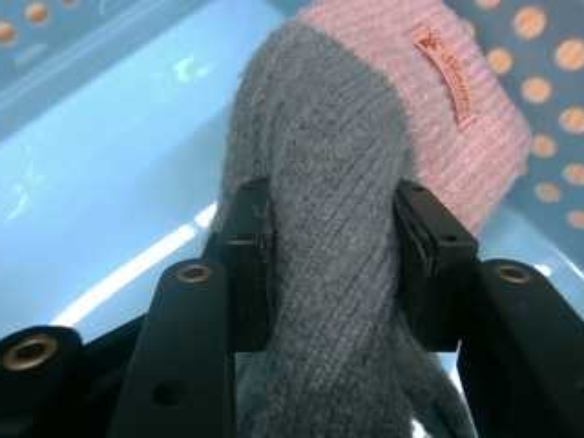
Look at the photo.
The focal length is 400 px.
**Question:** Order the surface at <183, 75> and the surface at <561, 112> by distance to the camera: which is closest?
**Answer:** surface at <561, 112>

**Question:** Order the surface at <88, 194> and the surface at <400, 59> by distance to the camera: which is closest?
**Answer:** surface at <400, 59>

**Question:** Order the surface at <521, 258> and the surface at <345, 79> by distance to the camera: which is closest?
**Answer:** surface at <345, 79>

